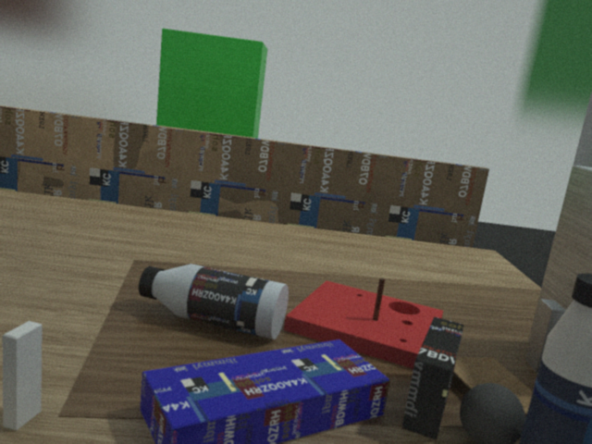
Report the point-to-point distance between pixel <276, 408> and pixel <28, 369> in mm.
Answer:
153
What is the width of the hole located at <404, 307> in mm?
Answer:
33
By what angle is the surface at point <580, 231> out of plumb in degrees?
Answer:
0
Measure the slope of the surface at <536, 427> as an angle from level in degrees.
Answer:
90
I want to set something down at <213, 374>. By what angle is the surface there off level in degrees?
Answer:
0
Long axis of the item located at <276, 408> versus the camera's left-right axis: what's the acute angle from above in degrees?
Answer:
30
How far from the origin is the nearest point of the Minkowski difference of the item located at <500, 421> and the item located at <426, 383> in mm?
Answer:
10
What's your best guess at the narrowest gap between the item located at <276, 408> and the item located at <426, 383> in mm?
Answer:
15
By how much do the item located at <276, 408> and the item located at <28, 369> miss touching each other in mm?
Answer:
62
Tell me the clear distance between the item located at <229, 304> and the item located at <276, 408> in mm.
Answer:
51
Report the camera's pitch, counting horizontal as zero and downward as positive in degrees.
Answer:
14
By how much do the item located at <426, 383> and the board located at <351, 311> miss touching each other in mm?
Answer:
5
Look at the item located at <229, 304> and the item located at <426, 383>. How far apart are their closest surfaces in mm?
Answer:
128
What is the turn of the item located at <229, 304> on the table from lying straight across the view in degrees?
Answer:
15
